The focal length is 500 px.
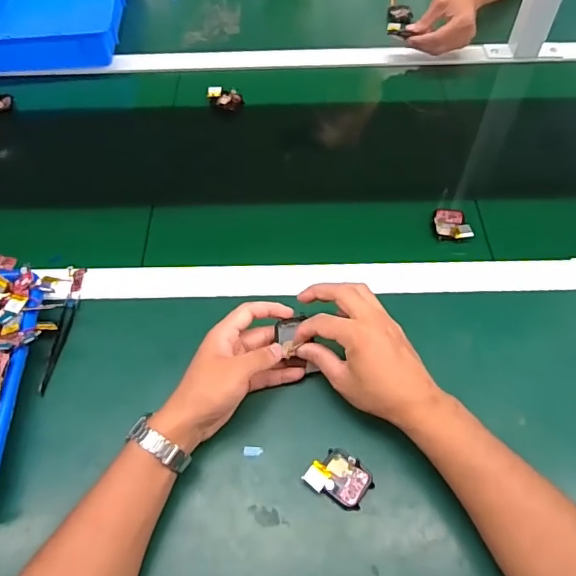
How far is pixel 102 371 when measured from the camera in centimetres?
51.2

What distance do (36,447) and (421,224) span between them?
1.556 feet

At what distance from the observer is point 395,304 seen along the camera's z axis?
0.555 meters

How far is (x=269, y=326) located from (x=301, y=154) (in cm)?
92.8

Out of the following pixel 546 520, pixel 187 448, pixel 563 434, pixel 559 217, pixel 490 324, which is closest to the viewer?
pixel 546 520

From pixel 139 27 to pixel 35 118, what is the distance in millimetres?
356

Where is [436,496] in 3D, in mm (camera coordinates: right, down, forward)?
(127, 179, 427)

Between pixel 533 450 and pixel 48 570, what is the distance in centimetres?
41.3

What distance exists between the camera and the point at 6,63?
0.756 m

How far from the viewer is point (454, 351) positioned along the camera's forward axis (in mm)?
527

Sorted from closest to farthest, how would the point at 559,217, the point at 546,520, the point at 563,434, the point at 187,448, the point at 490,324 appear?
the point at 546,520 < the point at 187,448 < the point at 563,434 < the point at 490,324 < the point at 559,217

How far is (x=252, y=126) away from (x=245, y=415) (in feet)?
3.231

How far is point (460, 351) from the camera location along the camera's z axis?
0.526 meters

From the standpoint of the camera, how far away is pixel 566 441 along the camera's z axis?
17.99 inches

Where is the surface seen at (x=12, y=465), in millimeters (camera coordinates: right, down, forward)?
(-253, 163, 457)

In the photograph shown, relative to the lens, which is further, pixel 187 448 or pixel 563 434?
pixel 563 434

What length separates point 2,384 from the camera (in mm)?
458

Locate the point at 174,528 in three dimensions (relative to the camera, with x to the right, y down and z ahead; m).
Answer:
(-0.096, 0.202, 0.419)

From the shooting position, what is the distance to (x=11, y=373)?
18.43 inches

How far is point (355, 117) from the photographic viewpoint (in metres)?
1.310

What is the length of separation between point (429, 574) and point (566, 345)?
26.5cm

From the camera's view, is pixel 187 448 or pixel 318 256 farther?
pixel 318 256

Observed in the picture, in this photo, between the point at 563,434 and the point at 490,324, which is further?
the point at 490,324
